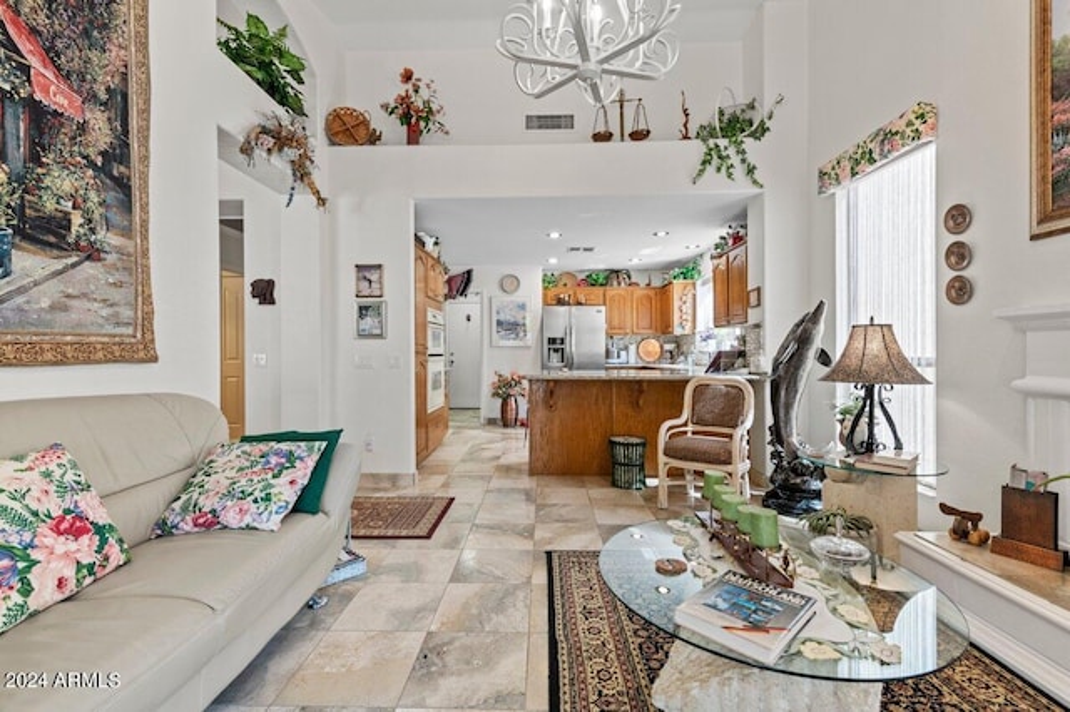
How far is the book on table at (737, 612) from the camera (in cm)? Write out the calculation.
Endpoints: (686, 599), (789, 648)
True size: about 29.0 cm
Size in the image = sqrt((789 - 686)^2 + (648 - 599)^2) = 114 px
Focal length: about 470 px
Depth = focal length * true size / size in the image = 470 * 29.0 / 114 = 119.6 cm
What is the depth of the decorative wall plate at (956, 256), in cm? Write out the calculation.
Endpoints: (958, 240), (958, 272)
True size: about 15.4 cm
Size in the image = 272 - 240 = 32 px
Depth = focal length * true size / size in the image = 470 * 15.4 / 32 = 226.2 cm
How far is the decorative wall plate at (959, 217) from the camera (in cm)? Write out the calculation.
Endpoints: (958, 203), (958, 235)
True size: about 15.4 cm
Size in the image = 235 - 203 = 32 px
Depth = focal length * true size / size in the image = 470 * 15.4 / 32 = 226.2 cm
